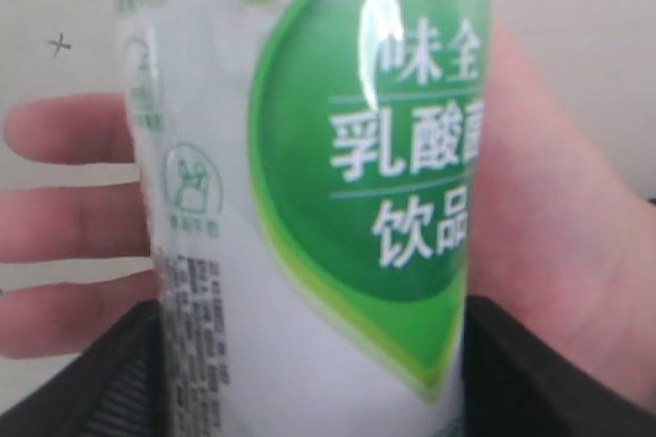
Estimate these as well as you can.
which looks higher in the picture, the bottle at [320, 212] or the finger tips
The bottle at [320, 212].
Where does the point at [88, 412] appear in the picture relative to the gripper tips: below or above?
Below.
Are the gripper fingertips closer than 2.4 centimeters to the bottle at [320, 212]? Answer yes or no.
No.
